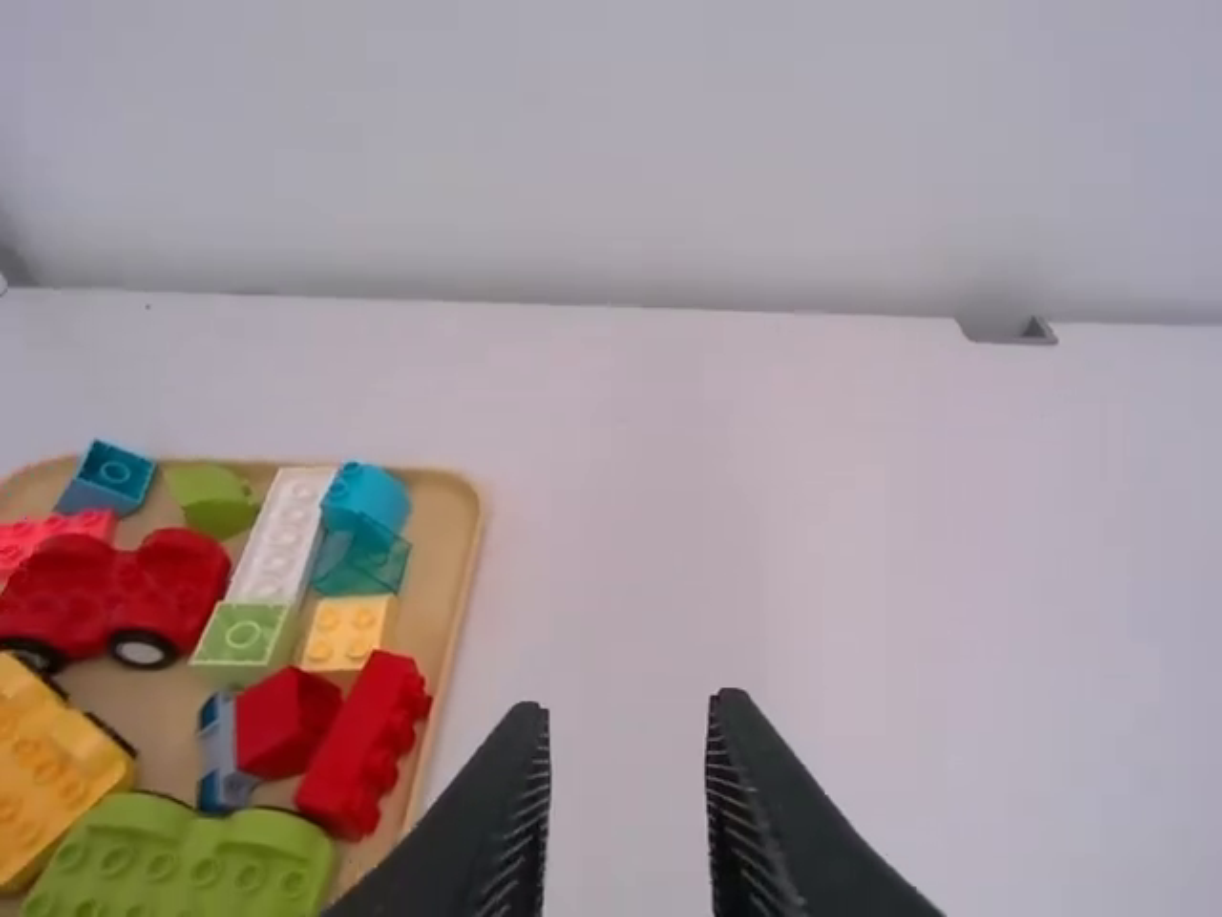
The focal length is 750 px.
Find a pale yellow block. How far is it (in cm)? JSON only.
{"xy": [354, 625], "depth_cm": 33.2}
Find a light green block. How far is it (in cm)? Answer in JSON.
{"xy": [249, 639], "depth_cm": 32.0}
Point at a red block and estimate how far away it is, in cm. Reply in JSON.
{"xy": [287, 711], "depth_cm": 29.0}
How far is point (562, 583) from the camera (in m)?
0.38
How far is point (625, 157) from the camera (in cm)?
51.0
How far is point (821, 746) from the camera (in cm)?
31.6
